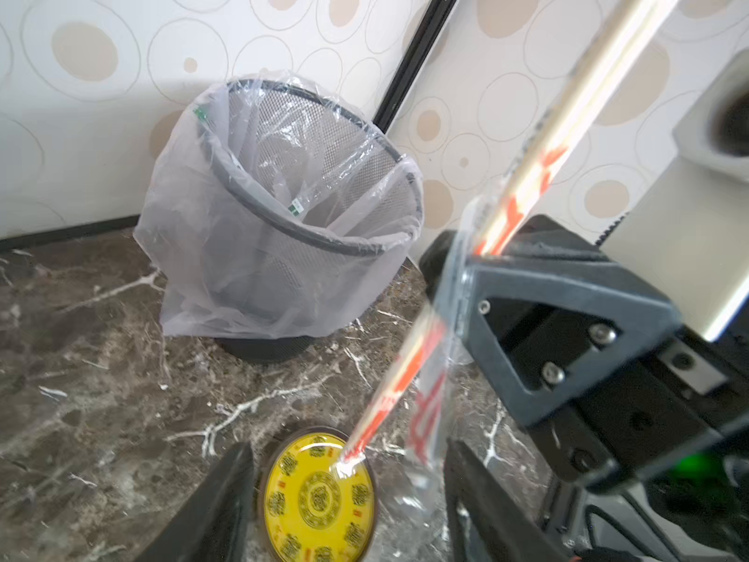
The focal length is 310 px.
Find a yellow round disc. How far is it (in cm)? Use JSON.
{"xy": [318, 496], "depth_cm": 38.4}
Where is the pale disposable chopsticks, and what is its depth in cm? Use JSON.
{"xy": [583, 111], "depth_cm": 7.5}
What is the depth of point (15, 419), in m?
0.313
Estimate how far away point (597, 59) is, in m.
0.070
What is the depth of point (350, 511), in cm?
38.8
